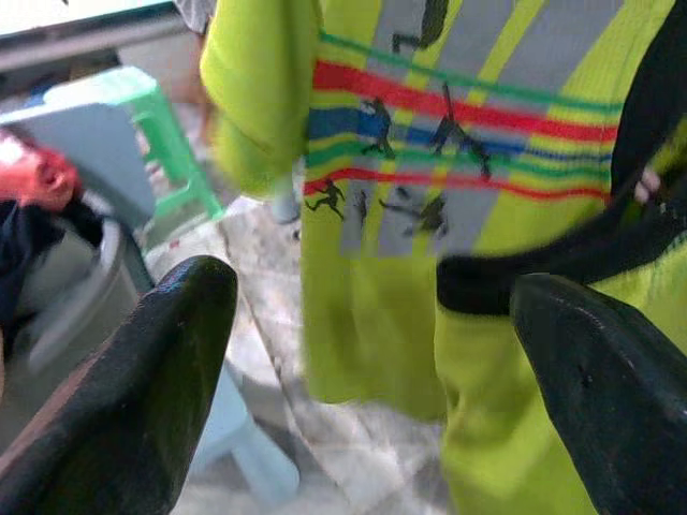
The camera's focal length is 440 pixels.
**Question:** How far is it from the surface at (179,480) over to the surface at (303,427)? Round it.
**Answer:** 35 inches.

**Question:** Is the surface at (303,427) in front of the surface at (265,456), as seen from the camera?
**Answer:** No.

**Question:** I want to know how far the surface at (232,157) is from the camera. Round it.
**Answer:** 10 inches.

